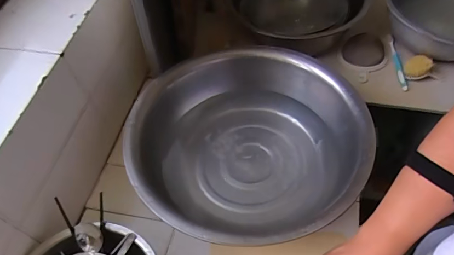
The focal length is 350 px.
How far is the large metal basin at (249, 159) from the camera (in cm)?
63.1
